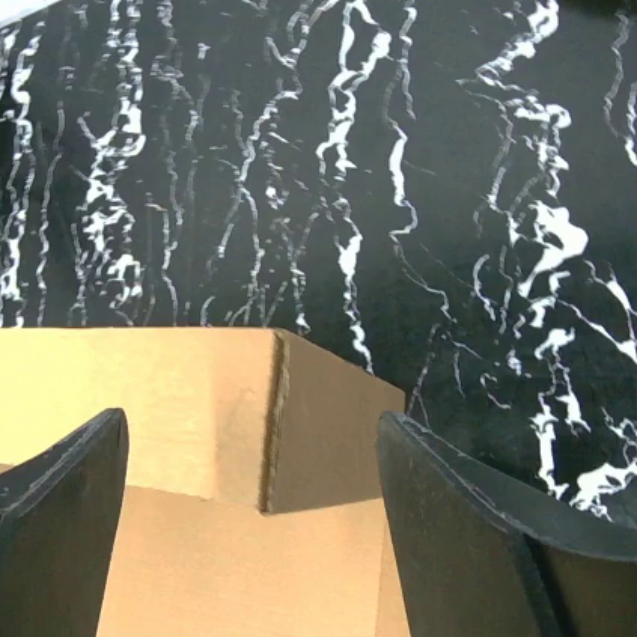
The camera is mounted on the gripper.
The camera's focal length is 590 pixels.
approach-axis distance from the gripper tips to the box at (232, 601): 3 centimeters.
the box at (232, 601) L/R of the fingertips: Left.
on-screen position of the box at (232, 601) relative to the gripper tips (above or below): Below.
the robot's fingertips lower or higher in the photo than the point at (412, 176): Lower.
